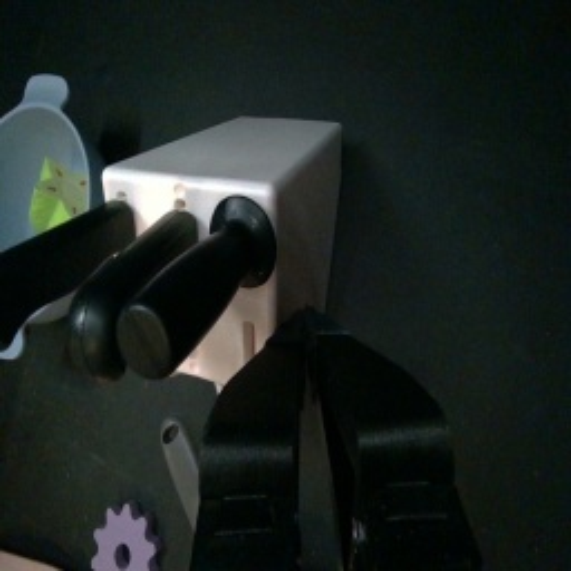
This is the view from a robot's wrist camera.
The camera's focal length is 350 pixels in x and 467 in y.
ok so the spot at pixel (132, 128) and the spot at pixel (518, 190), which one is further away from the camera in this shot
A) the spot at pixel (132, 128) B) the spot at pixel (518, 190)
Answer: A
What is the distance between the camera and the spot at pixel (103, 99)?
A) 24.6 in B) 12.1 in C) 6.0 in
Answer: B
How far does the spot at pixel (72, 422) sit from the spot at pixel (518, 190)?
A) 8.9 in B) 3.7 in C) 5.7 in D) 13.8 in
Answer: D
Is the distance from the camera to the spot at pixel (72, 422) smaller than the distance from the camera to the spot at pixel (485, 308)?
A) Yes B) No
Answer: B
Let me check the distance from the spot at pixel (279, 63) to the spot at pixel (525, 538).
A) 6.6 in B) 11.2 in
Answer: B
I need the actual distance from the spot at pixel (103, 99) to the spot at pixel (485, 308), not the on-screen one.
A) 56.7 in B) 118.5 in C) 27.1 in D) 13.0 in
Answer: D
In terms of depth, which comes first from the camera: the spot at pixel (279, 63) or the spot at pixel (525, 538)?
A) the spot at pixel (279, 63) B) the spot at pixel (525, 538)
Answer: B
